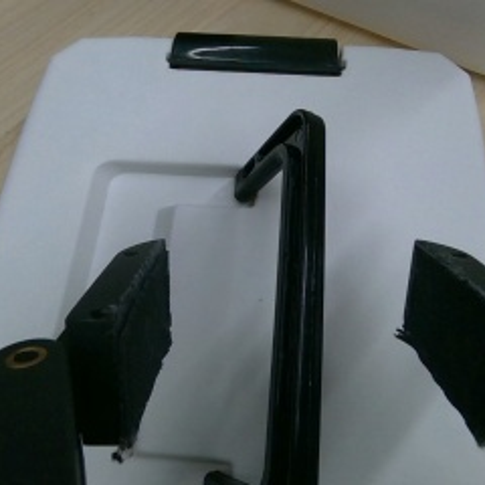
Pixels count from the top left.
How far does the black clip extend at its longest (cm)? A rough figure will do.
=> Approx. 7 centimeters.
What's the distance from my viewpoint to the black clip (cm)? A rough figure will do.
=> Approx. 18 centimeters.
